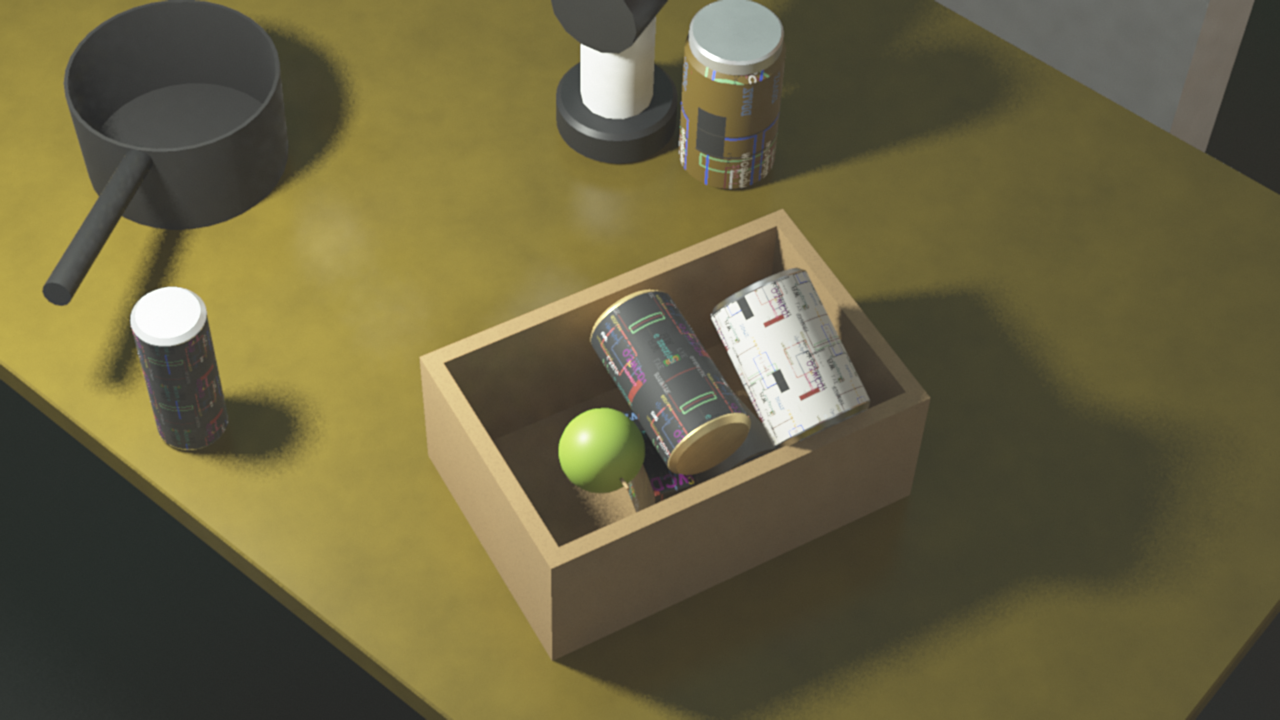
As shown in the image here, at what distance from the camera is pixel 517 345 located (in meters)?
1.61

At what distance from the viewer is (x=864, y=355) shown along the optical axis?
1609mm

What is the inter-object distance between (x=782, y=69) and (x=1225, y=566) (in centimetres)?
51.1

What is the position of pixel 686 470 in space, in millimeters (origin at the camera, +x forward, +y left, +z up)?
(1558, -32, -77)

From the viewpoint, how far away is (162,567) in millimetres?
2706

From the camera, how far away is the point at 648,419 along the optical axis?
5.083 ft

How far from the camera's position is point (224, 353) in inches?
68.01

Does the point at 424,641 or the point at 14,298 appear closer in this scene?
the point at 424,641

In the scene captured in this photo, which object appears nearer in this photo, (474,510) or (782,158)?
(474,510)

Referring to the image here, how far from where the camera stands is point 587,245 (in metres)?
1.80

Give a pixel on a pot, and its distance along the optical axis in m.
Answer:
(171, 102), 1.885 m

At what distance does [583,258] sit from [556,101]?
0.15 metres

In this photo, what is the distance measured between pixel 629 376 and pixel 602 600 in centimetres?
15.6

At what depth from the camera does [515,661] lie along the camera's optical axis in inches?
61.68

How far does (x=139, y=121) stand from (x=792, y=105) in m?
0.55

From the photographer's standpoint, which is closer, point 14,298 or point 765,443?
point 765,443

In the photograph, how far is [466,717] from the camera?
1539 mm

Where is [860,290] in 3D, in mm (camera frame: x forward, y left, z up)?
(1781, -176, 55)
